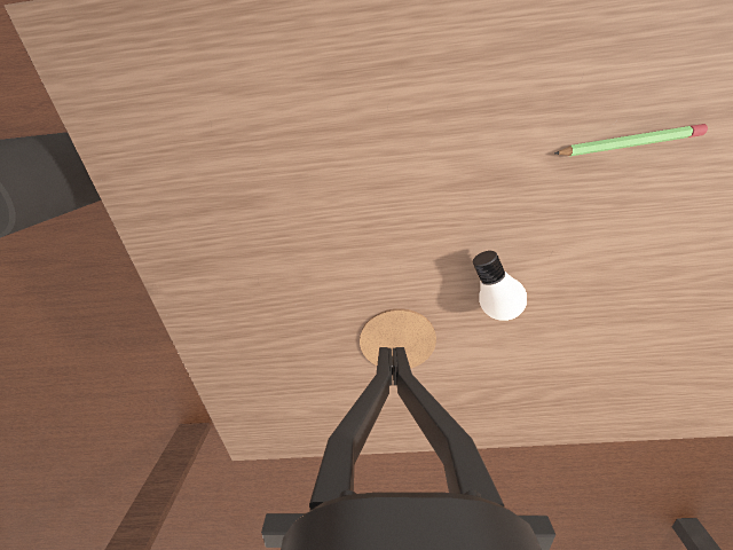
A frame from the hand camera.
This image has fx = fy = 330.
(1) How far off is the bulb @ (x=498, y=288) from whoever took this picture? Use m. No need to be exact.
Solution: The bulb @ (x=498, y=288) sits about 0.33 m away.
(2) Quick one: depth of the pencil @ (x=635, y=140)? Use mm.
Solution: 289 mm, roughly.
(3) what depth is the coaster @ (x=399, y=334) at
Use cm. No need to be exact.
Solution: It's 40 cm away.
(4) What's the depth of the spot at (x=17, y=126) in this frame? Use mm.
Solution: That's 1119 mm.
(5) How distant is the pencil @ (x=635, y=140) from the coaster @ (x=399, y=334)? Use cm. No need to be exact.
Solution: Just about 30 cm.
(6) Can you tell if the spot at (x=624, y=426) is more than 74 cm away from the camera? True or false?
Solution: false
